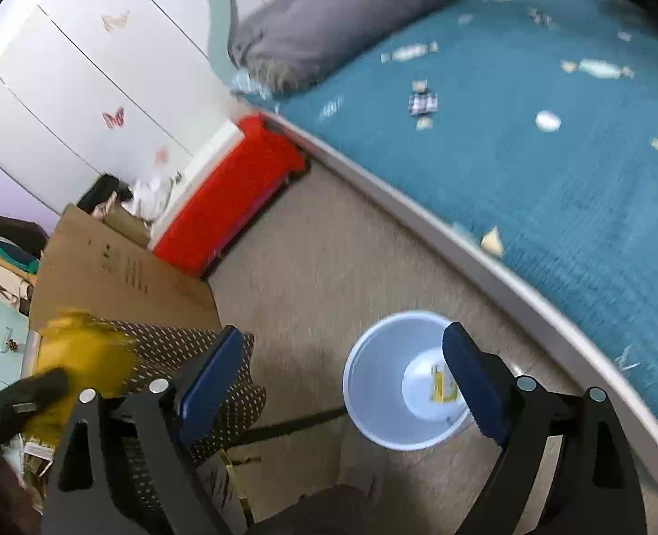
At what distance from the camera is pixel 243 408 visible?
1.125 feet

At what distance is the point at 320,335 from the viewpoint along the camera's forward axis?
869mm

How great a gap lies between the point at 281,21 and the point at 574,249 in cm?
92.8

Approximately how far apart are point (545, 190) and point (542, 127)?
0.124m

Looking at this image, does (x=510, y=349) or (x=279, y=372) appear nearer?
(x=510, y=349)

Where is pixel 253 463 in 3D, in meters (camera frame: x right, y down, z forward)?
(-0.269, 0.685, 0.785)

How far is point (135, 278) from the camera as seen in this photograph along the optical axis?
87.6 cm

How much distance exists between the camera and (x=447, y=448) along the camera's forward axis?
0.537 m

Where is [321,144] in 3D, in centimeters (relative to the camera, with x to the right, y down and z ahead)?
(-2.0, -28.4, 61.2)

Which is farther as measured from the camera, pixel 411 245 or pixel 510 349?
pixel 411 245

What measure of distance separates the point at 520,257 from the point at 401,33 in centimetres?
82.0

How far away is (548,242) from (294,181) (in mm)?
1183

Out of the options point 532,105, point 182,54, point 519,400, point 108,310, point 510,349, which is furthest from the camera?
point 182,54

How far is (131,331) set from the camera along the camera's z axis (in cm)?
29.4

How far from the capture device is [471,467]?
48.1 centimetres

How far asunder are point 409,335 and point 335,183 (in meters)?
0.769

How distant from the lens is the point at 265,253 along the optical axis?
118.1cm

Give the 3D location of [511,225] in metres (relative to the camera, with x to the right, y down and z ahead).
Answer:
(0.212, -0.046, 0.277)

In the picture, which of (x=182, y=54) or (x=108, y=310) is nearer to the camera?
(x=108, y=310)

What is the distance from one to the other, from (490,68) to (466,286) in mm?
535

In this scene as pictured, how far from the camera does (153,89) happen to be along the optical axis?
3.042 ft

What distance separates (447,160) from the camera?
14.48 inches

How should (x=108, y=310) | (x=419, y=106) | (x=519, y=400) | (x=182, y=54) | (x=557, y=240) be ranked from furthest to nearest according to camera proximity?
(x=182, y=54) → (x=108, y=310) → (x=419, y=106) → (x=557, y=240) → (x=519, y=400)
